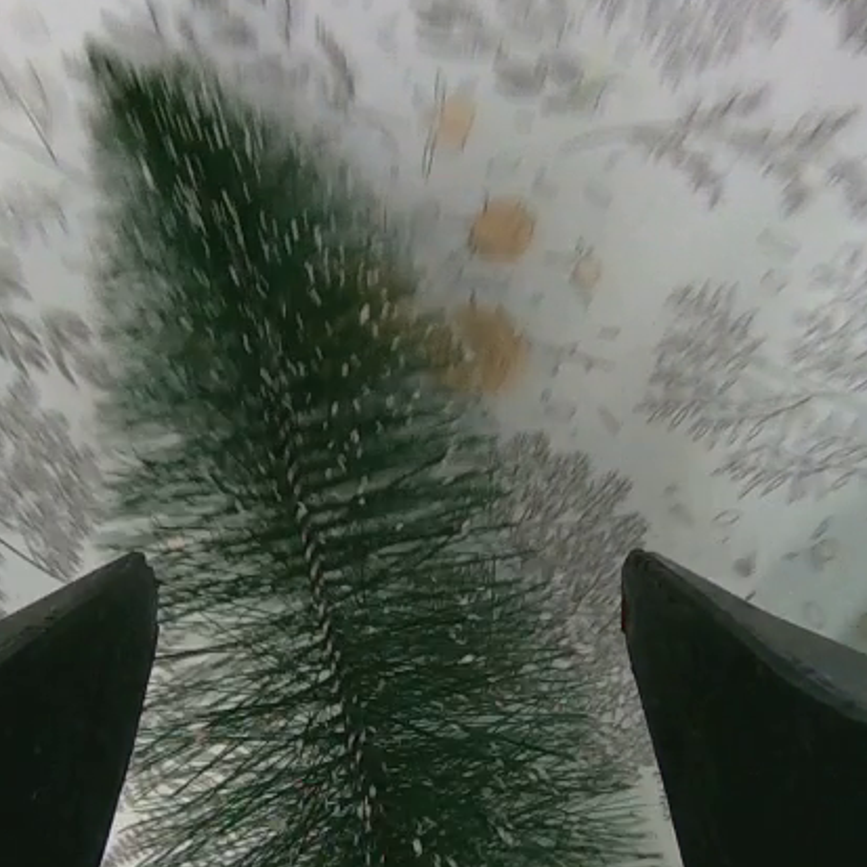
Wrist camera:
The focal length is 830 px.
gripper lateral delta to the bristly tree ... 0.5 centimeters left.
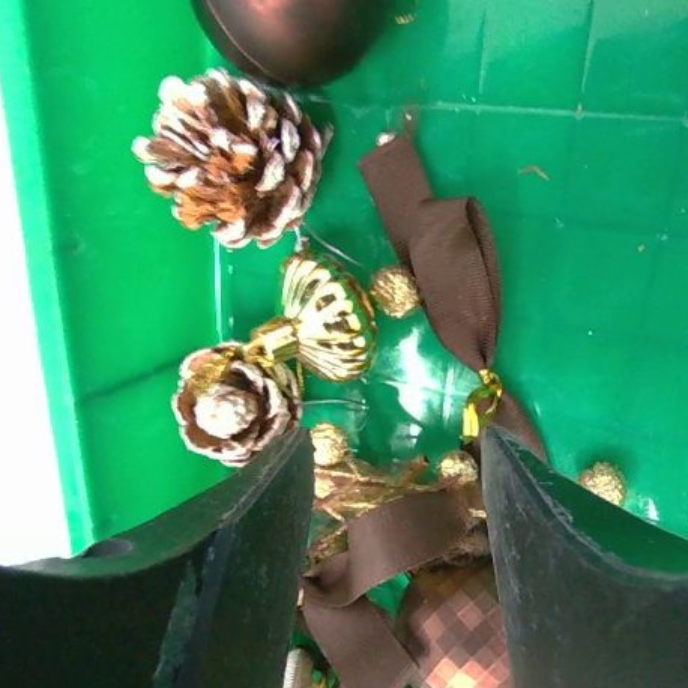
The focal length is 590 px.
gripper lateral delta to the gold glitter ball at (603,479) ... 5.9 centimeters right.
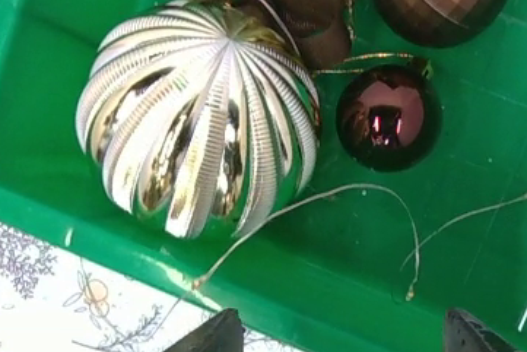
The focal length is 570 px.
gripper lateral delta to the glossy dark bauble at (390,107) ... 1.7 centimeters right.
